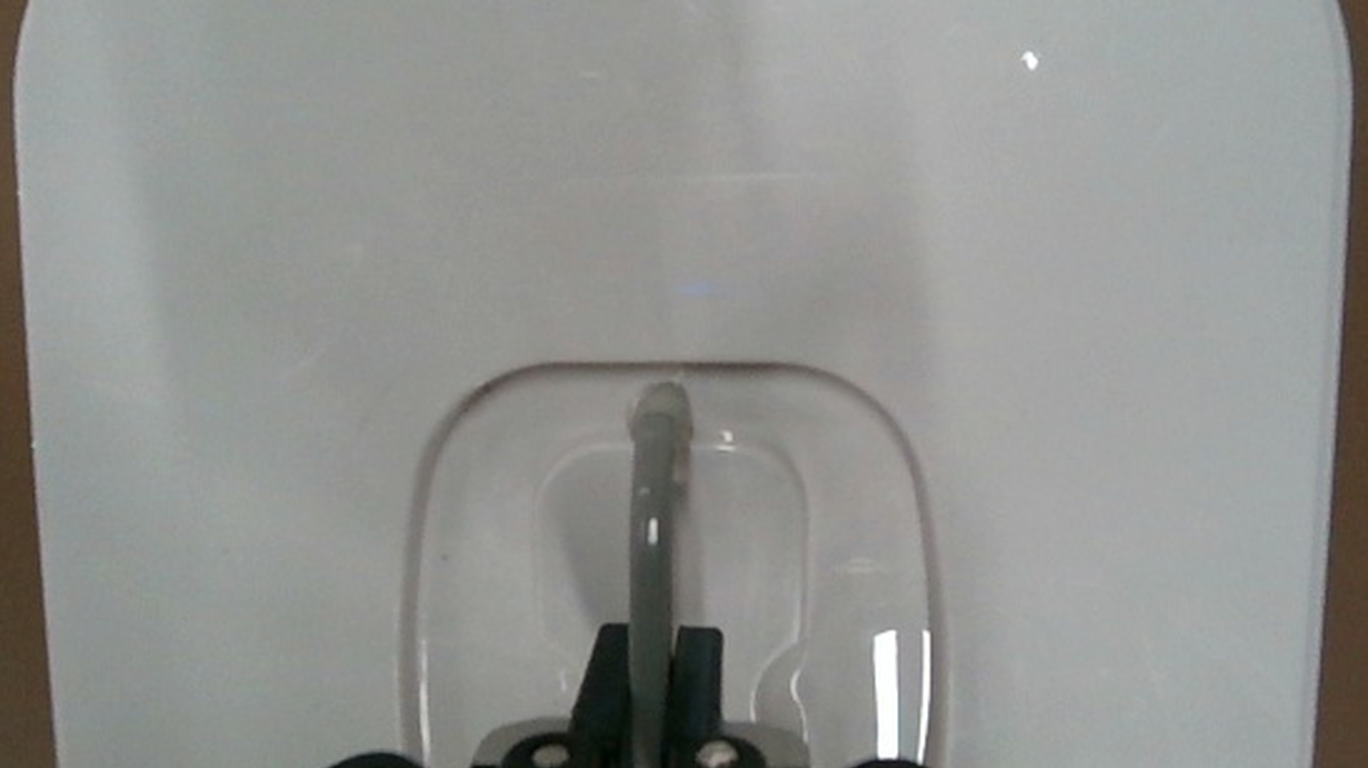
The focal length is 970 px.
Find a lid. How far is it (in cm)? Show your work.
Position in the image: (288, 241)
Opposite edges: (25, 299), (1336, 362)
Size in the image = sqrt((1336 - 25)^2 + (362 - 299)^2) = 1313 px
Real size ≈ 22.3 cm
Depth = focal length * real size / size in the image = 970 * 22.3 / 1313 = 16.5 cm
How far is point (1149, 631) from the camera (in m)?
0.166
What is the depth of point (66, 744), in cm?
17.6
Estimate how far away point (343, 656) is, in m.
0.172
